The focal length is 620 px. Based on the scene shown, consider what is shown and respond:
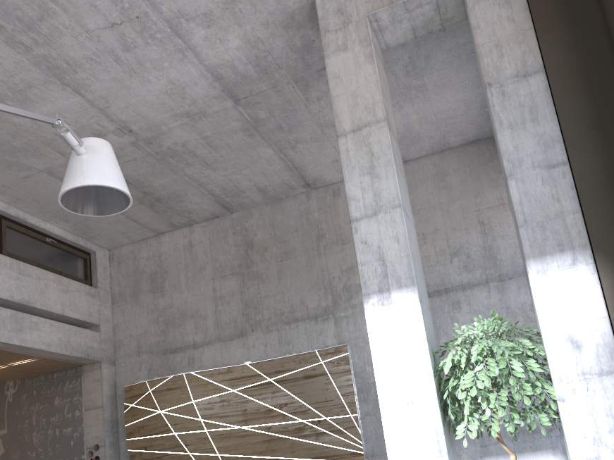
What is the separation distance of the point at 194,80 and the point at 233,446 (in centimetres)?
462

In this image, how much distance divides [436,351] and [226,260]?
5.10 metres

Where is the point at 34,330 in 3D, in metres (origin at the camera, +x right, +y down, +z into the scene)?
(-3.53, 1.30, 7.82)

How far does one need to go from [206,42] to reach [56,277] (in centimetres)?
435

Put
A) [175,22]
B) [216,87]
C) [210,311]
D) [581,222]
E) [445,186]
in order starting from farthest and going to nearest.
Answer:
[210,311] → [445,186] → [216,87] → [175,22] → [581,222]

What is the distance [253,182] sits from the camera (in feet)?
27.8

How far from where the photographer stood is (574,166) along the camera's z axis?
4322 mm

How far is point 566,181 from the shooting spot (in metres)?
4.31

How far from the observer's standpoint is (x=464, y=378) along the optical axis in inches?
156

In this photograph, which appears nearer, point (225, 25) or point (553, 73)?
point (553, 73)

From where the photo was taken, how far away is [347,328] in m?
8.07

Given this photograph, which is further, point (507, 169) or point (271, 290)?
point (271, 290)

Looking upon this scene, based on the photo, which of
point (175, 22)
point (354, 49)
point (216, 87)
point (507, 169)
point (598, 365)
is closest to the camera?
point (598, 365)

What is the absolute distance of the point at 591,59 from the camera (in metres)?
4.53

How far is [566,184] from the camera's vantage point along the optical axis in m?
4.31

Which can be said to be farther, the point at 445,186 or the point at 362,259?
the point at 445,186

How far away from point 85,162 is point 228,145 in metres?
3.80

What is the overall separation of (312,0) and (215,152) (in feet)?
8.30

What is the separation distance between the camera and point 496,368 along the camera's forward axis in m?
4.11

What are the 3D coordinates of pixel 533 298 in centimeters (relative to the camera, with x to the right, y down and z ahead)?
(151, 46, 413)

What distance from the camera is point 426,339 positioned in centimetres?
429

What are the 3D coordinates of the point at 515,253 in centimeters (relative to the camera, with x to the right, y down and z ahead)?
(254, 30, 764)

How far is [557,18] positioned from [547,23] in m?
0.07
